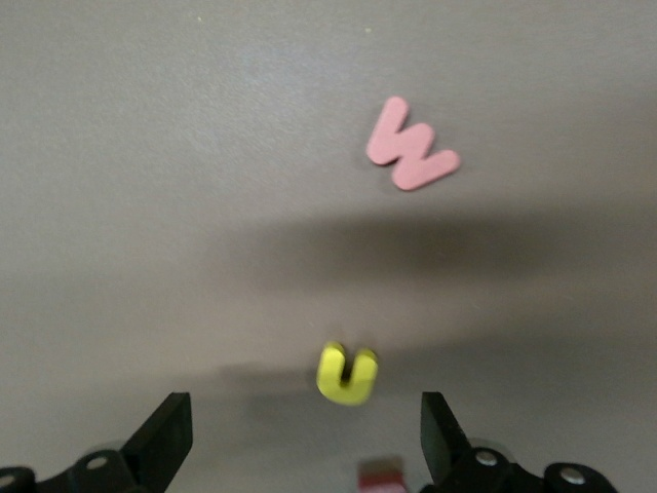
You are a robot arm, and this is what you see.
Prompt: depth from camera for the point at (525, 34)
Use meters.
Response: About 0.146 m

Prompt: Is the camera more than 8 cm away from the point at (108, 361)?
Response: Yep

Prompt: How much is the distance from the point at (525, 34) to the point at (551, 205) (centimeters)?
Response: About 6.5 cm

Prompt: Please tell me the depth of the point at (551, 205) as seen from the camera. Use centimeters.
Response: About 15.8 cm

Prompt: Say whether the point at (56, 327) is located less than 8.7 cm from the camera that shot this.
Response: Nope

